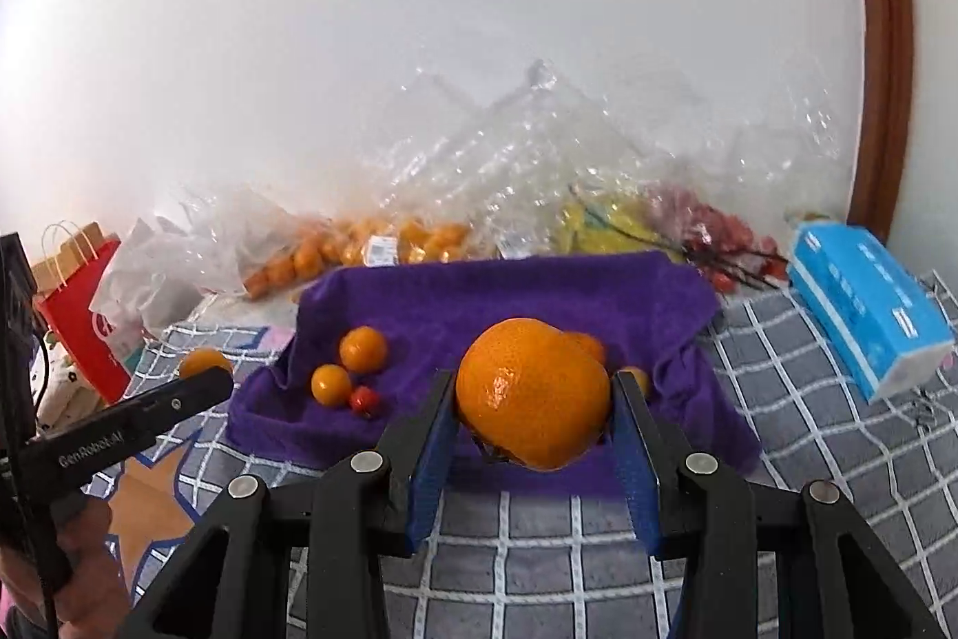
more distant: the bumpy mandarin at (534, 391) or the small red fruit at (363, 398): the small red fruit
the blue tissue pack at (871, 309) z distance from camera: 0.234 metres
required jaw opening for the bumpy mandarin at (534, 391): 0.040 metres
